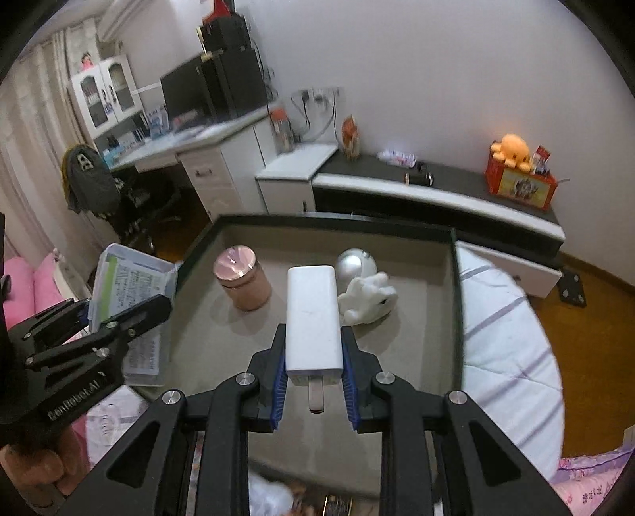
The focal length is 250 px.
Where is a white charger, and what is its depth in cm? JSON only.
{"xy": [314, 341], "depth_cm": 9.6}
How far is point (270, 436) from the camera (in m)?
0.17
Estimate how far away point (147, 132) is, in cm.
161.3
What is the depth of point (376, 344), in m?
0.21
